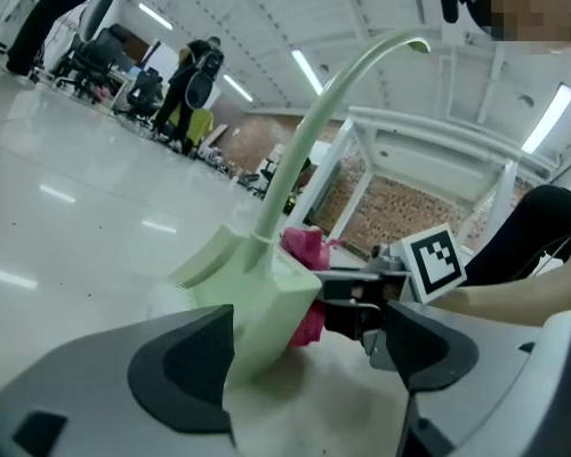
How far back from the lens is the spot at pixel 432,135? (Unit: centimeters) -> around 49.3cm
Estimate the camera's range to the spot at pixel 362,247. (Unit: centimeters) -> around 260.4cm
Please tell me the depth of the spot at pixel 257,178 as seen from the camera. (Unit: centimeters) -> around 358.3cm
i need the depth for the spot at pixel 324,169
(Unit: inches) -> around 30.5in
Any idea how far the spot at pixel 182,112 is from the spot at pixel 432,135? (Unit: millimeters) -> around 2491mm
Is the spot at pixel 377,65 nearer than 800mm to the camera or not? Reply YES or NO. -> NO
